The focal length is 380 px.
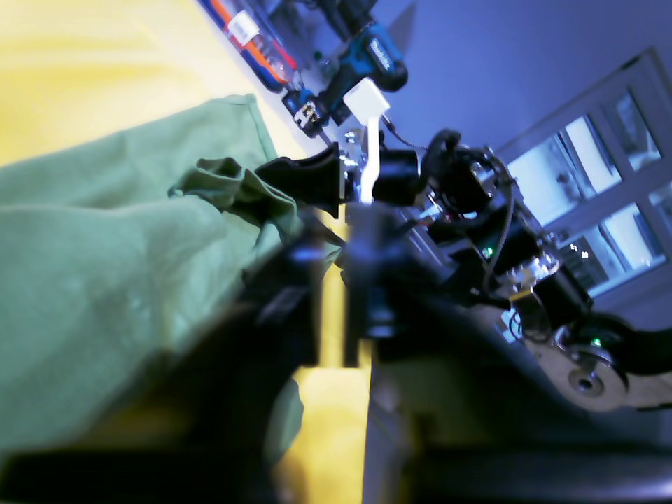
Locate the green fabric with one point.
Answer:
(27,280)

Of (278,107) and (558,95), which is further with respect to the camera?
(558,95)

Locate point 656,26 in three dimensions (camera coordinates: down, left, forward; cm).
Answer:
(-105.8, -150.0, 173.2)

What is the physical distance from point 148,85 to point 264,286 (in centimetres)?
30.3

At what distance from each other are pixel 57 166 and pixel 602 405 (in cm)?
43.4

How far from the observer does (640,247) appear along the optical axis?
224.1 cm

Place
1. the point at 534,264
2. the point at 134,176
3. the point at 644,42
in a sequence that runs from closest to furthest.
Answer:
the point at 134,176 < the point at 534,264 < the point at 644,42

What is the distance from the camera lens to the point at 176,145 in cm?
29.1

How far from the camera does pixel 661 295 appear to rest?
2326 millimetres

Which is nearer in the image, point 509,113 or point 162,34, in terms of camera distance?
point 162,34

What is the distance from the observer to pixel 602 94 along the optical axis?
1.899 meters

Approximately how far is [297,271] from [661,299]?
3.060 metres

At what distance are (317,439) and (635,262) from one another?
2755mm

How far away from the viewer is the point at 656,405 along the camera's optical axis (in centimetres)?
29.5

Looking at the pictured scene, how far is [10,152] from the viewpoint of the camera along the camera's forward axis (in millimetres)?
181

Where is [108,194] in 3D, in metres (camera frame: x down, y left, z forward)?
(-0.032, 0.128, 0.216)

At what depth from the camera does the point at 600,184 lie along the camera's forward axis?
83.47 inches

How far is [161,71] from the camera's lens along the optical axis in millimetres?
344
